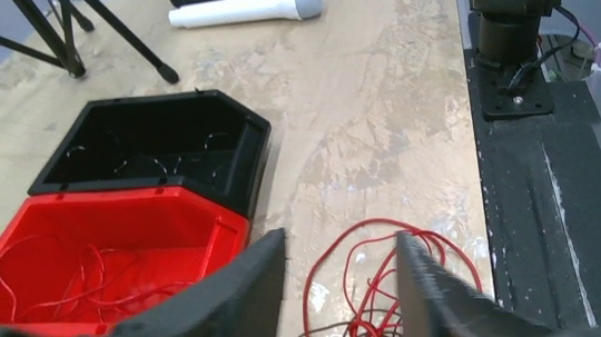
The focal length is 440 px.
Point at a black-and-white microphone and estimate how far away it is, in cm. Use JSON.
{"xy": [297, 1], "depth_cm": 60.4}
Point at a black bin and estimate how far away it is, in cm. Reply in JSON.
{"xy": [198, 142], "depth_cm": 46.4}
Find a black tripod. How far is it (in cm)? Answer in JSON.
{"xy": [70, 57], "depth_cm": 56.7}
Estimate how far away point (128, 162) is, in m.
0.461
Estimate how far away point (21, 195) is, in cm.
47.4
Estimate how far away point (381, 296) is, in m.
0.347
